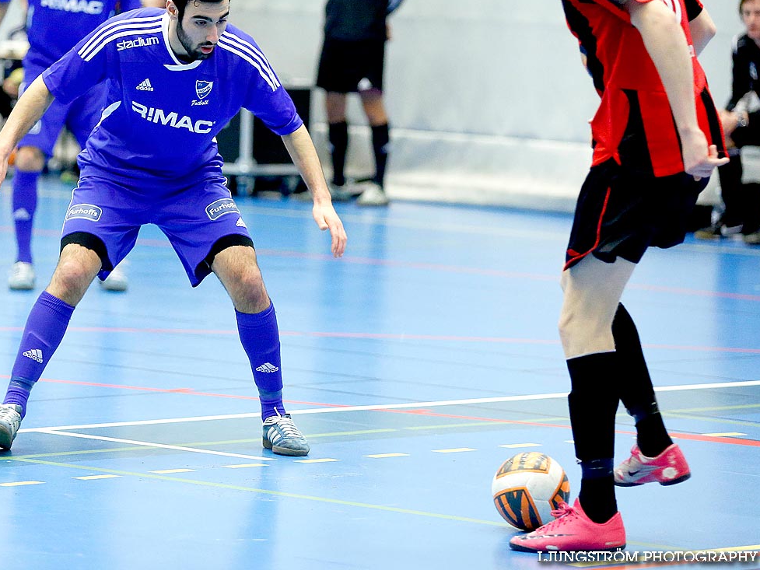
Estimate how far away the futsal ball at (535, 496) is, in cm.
927.3
